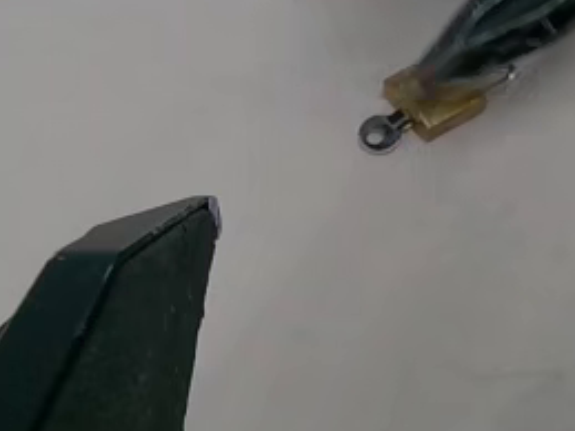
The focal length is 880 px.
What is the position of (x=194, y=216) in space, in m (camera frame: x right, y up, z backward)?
(-0.010, 0.000, -0.097)

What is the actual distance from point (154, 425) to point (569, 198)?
17.2cm

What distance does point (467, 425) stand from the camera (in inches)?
7.89

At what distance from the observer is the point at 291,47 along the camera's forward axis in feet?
0.882

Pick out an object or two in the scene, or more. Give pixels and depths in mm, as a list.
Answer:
- padlock (440, 112): 246 mm

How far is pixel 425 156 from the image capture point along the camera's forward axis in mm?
242

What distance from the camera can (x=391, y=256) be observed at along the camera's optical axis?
8.92 inches

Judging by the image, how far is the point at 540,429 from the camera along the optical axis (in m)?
0.198

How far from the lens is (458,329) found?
21.4 centimetres

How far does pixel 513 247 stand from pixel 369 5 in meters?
0.096

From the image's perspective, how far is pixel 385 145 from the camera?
24.6 centimetres

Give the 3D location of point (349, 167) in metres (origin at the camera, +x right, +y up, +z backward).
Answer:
(0.018, 0.013, -0.243)

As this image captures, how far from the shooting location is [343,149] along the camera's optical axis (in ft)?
0.808

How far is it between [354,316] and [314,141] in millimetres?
56

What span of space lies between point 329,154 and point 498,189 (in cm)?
4.8
